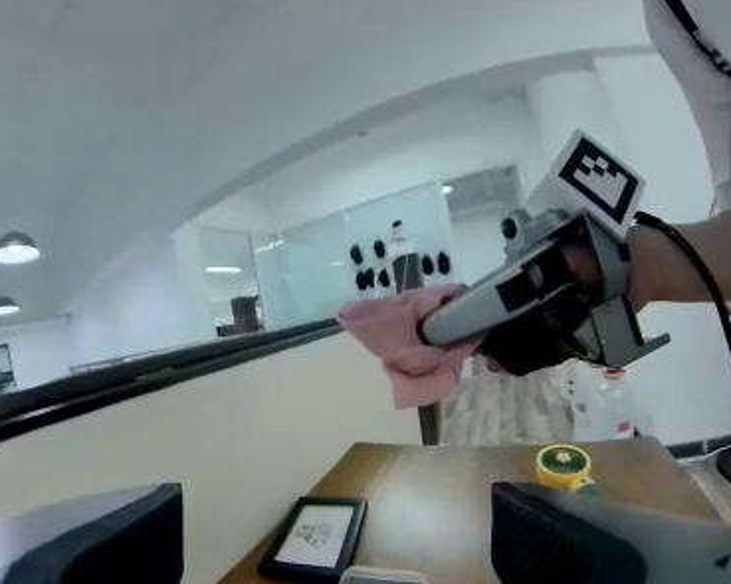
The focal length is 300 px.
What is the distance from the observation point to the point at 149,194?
246.8 centimetres

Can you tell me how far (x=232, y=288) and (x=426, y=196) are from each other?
8.617ft

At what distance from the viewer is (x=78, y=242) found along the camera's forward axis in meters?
3.126

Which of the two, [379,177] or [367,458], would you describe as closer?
[367,458]

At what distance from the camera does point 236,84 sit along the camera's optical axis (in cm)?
200.5

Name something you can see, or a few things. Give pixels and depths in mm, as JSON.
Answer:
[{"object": "cloth", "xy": [387, 335], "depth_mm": 194}]

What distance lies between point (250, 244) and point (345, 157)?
171.6cm

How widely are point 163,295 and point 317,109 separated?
2515 millimetres

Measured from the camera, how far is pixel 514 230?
24.1cm

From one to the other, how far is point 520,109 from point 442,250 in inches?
71.68

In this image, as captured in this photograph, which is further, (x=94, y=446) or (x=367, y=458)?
(x=367, y=458)

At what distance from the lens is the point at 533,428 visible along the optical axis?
1.802m

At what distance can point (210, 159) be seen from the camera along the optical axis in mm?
2137

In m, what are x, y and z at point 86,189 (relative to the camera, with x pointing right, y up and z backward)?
(-3.512, 1.484, -2.900)

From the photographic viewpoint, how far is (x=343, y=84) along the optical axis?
5.555ft

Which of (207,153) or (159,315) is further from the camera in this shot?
(159,315)

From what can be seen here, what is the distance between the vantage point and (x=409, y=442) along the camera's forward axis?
0.938 metres

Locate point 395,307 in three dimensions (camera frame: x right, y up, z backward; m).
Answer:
(0.020, -0.010, -0.196)
